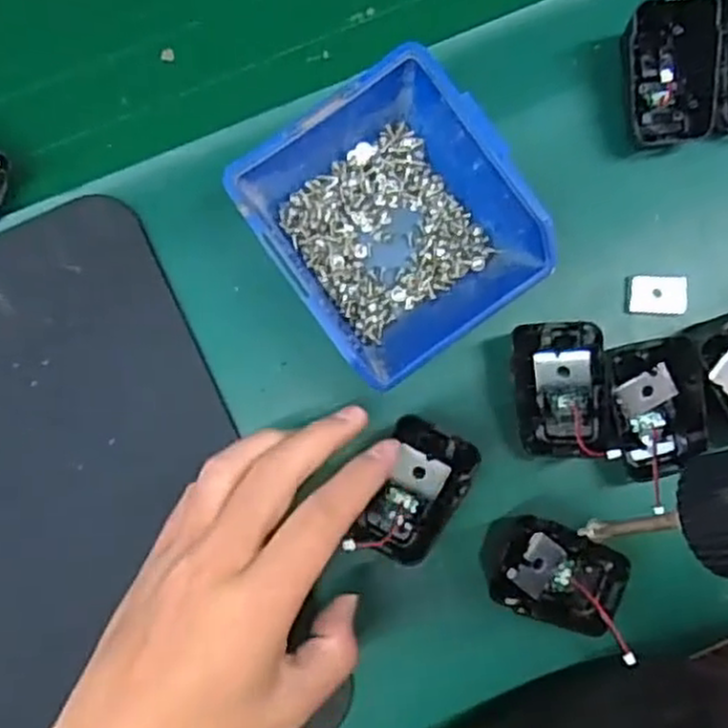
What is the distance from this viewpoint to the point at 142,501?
384 millimetres

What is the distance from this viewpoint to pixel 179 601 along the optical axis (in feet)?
0.914

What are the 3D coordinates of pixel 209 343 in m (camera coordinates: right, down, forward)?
(-0.080, -0.011, 0.392)

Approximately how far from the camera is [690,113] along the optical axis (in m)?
0.389

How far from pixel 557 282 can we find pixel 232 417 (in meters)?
0.187

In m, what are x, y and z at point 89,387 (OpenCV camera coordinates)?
(-0.142, 0.012, 0.388)

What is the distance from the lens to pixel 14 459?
0.384 metres

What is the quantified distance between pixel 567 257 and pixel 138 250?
0.227 metres

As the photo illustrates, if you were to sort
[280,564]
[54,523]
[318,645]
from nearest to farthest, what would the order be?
[280,564] → [318,645] → [54,523]

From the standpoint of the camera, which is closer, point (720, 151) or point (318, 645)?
point (318, 645)

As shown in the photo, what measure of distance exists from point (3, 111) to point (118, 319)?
134mm

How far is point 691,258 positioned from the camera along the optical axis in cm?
40.3

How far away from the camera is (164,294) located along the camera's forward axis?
0.392 metres

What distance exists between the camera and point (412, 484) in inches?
14.54

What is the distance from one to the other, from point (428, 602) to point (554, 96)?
0.279m

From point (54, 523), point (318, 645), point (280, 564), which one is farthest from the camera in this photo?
point (54, 523)

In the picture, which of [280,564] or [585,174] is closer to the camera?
[280,564]

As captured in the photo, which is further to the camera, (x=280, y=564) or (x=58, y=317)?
(x=58, y=317)

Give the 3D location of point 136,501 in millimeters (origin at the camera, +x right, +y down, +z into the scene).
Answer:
(-116, 70, 384)

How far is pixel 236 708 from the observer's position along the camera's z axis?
27.3 centimetres

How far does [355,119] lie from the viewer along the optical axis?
376 millimetres

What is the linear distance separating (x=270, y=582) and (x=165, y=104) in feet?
0.891

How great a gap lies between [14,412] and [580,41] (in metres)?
0.358
